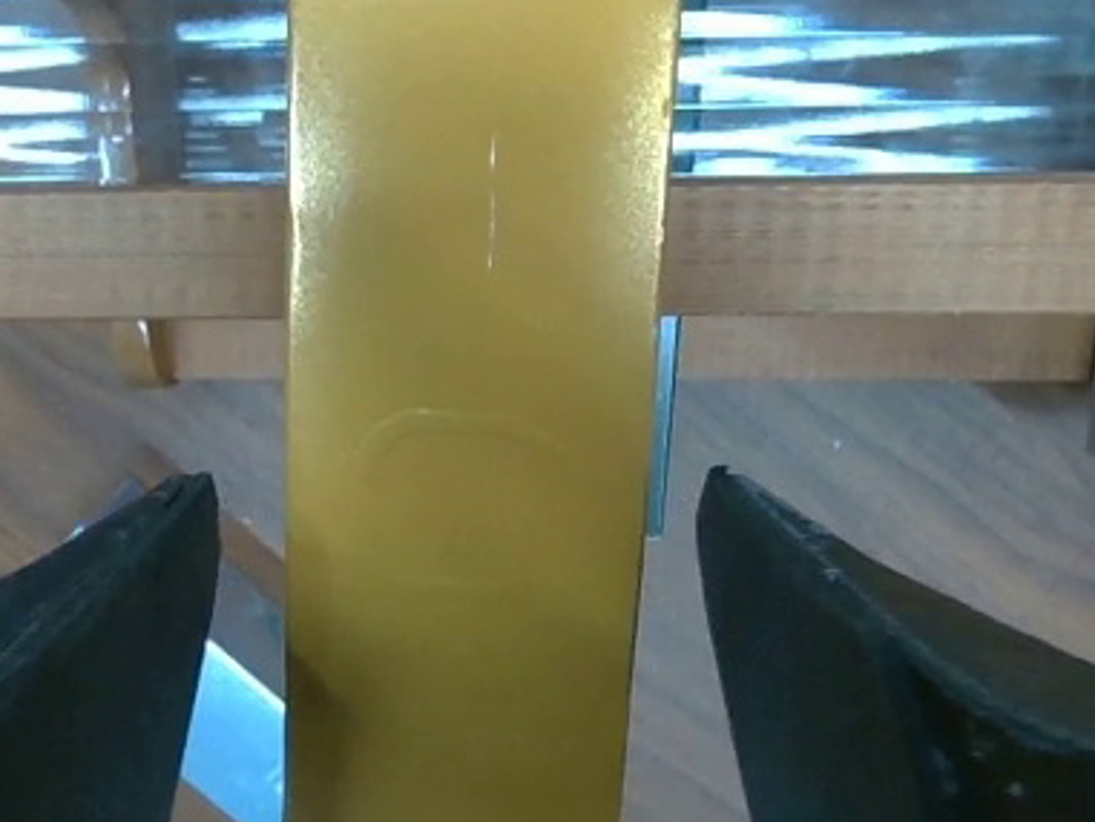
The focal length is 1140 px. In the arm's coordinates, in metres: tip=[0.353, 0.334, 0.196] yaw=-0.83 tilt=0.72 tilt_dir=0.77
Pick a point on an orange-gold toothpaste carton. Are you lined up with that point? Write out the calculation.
Orange-gold toothpaste carton: pixel (487, 308)
Where the gripper would land if lowered straight down: (455, 489)
Gap right in the picture ~ 0.004 m
Gap up in the picture ~ 0.027 m
Picture right, in the arm's axes = (cos(yaw), sin(yaw)) = (cos(-0.83), sin(-0.83)) = (0.675, -0.738)
Picture up, in the arm's axes = (-sin(yaw), cos(yaw)) = (0.738, 0.675)
Move = gap right * picture right + gap up * picture up = 0.004 * (0.675, -0.738) + 0.027 * (0.738, 0.675) = (0.023, 0.015) m
Target = tip + move = (0.353, 0.334) + (0.023, 0.015) = (0.376, 0.349) m
Length of the move = sqrt(0.023**2 + 0.015**2) = 0.027 m
Lined up (within 0.02 m)? 0.027 >= 0.02, so no
